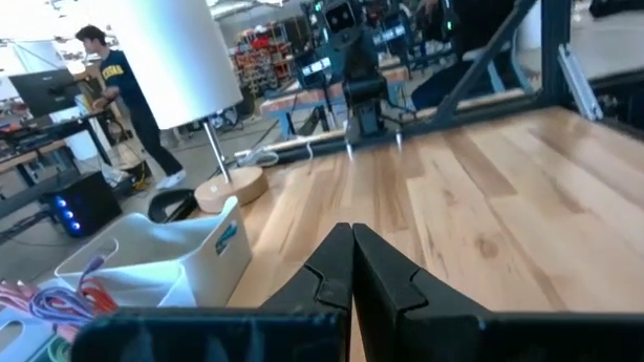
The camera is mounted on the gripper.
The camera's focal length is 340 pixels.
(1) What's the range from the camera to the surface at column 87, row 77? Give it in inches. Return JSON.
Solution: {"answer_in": 173.3}
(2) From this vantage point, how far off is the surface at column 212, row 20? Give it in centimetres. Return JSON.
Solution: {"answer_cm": 57.6}
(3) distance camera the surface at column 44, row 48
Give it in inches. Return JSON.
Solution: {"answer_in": 168.1}
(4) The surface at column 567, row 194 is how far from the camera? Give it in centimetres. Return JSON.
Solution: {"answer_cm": 39.8}
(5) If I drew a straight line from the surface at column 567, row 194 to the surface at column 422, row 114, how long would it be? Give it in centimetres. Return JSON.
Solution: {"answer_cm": 42.8}
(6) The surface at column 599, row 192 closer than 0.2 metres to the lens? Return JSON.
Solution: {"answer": false}
